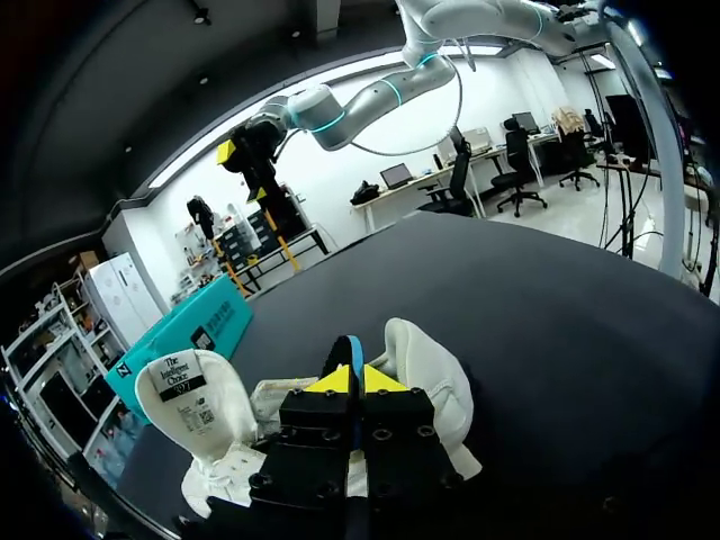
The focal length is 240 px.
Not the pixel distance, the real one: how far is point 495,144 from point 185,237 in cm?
513 cm.
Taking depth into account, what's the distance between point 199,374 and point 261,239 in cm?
280 cm.
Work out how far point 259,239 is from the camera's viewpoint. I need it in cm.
267 cm.
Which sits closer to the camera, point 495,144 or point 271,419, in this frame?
Point 271,419.
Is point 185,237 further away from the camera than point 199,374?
Yes.
